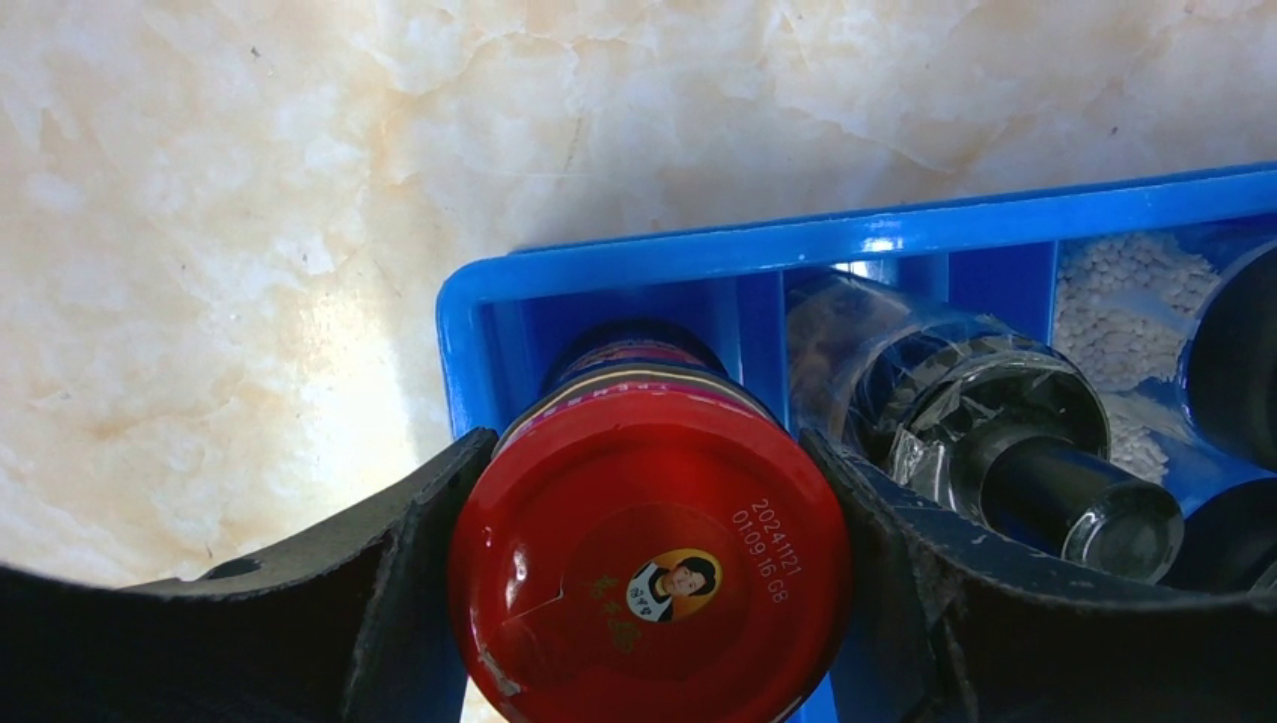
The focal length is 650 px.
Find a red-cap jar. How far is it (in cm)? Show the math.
Position in the image: (649, 556)
Edge pixels: (458, 522), (842, 522)
Size in pixels = 842 - 458 = 384 px
True size ~ 6.2 cm
Depth = focal length * true size / size in pixels = 650 * 6.2 / 384 = 10.5 cm
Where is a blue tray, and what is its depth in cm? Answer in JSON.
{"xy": [508, 320], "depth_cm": 17.4}
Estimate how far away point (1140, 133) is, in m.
0.246
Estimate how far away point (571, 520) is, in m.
0.101
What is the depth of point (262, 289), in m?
0.233
